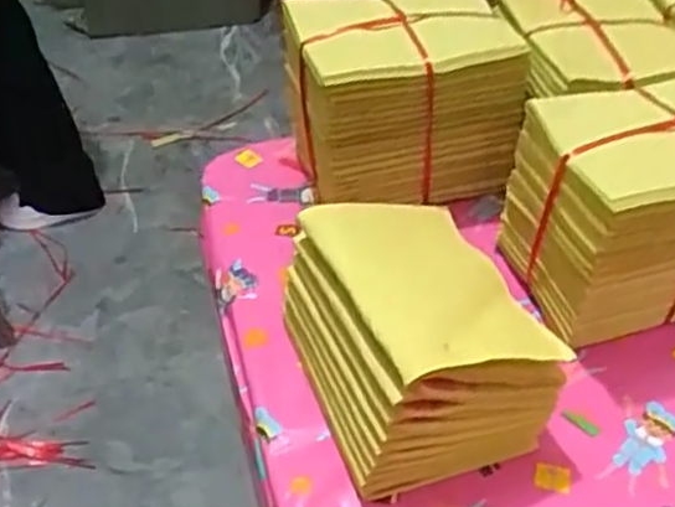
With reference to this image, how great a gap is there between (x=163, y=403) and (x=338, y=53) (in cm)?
99.7

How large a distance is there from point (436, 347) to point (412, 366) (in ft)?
0.072

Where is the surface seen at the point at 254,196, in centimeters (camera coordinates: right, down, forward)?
(-7.1, -4.9, 71.5)

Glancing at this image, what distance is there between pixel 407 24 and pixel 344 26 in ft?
0.156

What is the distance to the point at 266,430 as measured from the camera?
531 mm

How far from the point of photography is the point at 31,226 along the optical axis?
1.854 meters

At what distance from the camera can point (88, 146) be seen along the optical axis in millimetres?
2049

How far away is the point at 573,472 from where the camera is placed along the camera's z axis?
0.505 meters

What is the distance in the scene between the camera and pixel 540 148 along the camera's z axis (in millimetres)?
565

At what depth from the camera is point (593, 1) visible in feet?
2.288

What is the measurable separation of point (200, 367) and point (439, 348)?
1.147m

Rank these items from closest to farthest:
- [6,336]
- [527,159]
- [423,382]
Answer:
[423,382]
[527,159]
[6,336]

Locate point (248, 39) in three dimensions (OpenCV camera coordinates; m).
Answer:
(-0.242, -0.583, 2.285)

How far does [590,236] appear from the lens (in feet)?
1.724

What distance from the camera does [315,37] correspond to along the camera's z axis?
2.073 feet

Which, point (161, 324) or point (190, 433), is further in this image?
point (161, 324)

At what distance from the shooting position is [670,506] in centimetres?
49.2

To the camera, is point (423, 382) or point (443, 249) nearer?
point (423, 382)

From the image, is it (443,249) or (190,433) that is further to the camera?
(190,433)

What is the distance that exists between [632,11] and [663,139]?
19.4cm

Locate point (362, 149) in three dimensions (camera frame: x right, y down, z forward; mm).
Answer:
(19, -80, 642)

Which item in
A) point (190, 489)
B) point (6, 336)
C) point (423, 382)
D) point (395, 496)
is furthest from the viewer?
point (6, 336)

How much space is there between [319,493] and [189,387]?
3.419 ft
